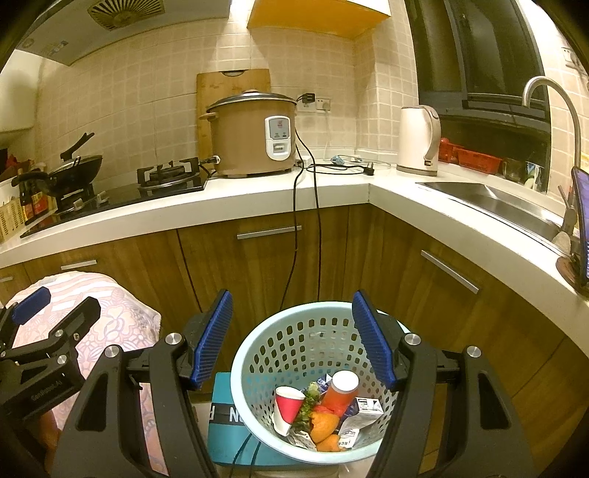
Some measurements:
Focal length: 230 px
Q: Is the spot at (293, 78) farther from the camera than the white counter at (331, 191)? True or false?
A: True
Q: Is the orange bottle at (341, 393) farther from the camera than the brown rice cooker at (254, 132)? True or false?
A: False
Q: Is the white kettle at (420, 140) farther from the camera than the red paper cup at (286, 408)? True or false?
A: True
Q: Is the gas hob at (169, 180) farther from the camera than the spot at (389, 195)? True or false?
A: True
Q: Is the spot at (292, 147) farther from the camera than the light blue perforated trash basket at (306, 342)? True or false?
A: True
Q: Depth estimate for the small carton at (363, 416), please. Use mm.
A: 286
